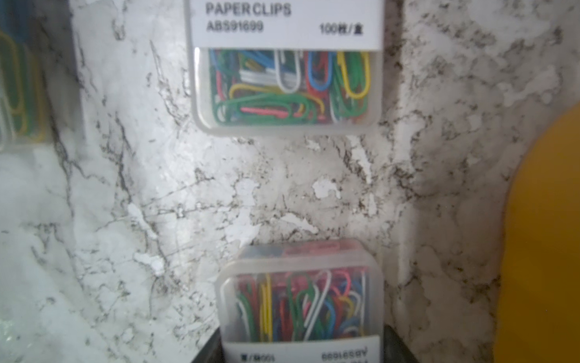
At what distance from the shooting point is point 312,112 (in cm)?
7.5

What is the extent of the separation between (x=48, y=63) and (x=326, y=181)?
4.10 inches

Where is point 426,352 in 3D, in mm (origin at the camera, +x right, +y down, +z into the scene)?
(57, 66, 104)

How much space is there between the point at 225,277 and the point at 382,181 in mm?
63

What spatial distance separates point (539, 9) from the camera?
3.42 inches

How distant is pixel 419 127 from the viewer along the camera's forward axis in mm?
94

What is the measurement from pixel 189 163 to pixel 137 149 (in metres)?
0.019

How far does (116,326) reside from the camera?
111 millimetres

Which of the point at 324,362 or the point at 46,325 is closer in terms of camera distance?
the point at 324,362

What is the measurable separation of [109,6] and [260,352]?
0.116 m

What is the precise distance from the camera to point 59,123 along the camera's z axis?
101mm

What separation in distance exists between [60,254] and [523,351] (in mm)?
167

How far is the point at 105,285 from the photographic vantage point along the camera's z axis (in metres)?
0.108

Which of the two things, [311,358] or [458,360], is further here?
[458,360]

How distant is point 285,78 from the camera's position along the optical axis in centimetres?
7.2

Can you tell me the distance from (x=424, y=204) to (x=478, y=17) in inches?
2.45

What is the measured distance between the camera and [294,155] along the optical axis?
3.86 inches

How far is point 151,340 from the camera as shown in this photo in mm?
111

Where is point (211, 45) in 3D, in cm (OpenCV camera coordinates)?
(-2.0, -3.2, 7.1)

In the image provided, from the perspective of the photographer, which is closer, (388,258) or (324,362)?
(324,362)

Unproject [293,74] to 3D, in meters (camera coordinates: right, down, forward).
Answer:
(0.001, -0.027, 0.072)
